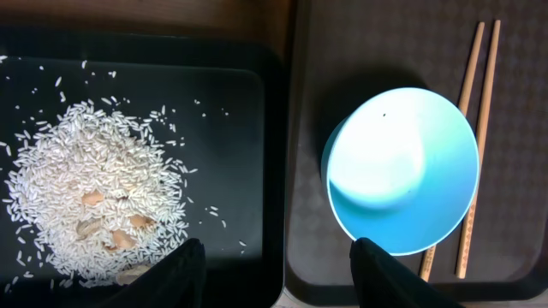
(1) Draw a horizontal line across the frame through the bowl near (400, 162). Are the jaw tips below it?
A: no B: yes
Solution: B
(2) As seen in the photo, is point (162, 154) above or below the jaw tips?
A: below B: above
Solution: B
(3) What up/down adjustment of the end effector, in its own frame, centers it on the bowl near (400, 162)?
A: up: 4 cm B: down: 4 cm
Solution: B
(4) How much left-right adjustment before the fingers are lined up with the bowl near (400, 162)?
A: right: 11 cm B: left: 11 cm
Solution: A
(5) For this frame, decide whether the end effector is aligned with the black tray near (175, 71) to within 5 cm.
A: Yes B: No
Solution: B
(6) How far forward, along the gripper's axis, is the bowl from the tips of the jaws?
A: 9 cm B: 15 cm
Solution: B
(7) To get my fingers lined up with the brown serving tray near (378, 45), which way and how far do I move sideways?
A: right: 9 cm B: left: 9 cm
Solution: A
